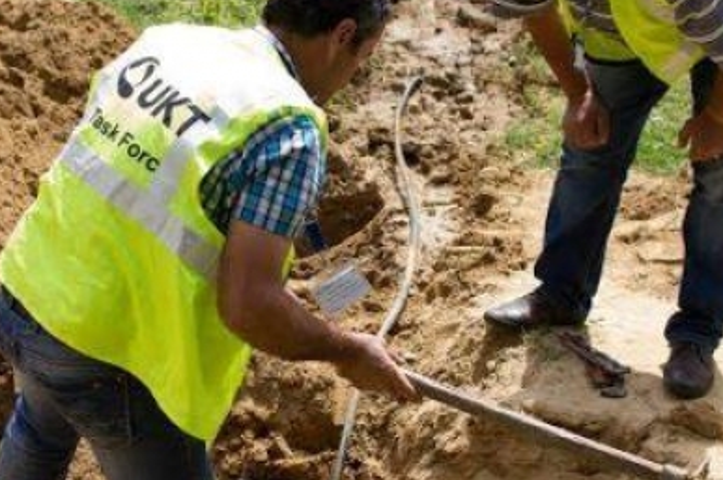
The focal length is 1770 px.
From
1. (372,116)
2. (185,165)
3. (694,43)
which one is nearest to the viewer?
(185,165)

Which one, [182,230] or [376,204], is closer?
[182,230]

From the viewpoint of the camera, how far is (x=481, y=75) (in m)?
8.12

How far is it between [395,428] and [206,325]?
212cm

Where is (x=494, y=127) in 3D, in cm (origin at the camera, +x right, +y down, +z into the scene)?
(58, -49, 776)

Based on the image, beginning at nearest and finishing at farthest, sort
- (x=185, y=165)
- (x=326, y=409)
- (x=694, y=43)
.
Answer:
(x=185, y=165) → (x=694, y=43) → (x=326, y=409)

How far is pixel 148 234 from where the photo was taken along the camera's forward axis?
410 centimetres

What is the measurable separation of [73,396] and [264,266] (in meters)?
0.76

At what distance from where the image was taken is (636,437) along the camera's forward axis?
565 centimetres

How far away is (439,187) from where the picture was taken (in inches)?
291

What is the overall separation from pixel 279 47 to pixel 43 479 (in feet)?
4.57

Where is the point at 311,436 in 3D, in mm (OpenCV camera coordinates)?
(-181, 702, 6339)

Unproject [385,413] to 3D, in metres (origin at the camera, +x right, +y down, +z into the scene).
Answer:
(0.09, 0.61, 6.26)

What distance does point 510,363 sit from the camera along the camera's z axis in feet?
19.8

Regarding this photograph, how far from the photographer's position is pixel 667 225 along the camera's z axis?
7.01 m

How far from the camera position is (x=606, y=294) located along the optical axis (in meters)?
6.55

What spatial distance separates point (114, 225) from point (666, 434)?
2.25 m

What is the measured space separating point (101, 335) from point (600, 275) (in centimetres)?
248

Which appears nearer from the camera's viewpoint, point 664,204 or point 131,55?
point 131,55

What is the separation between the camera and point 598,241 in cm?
601

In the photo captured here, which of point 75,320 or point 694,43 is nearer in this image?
point 75,320

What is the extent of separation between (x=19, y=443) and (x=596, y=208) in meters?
2.15

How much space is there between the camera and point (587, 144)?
5.63 metres
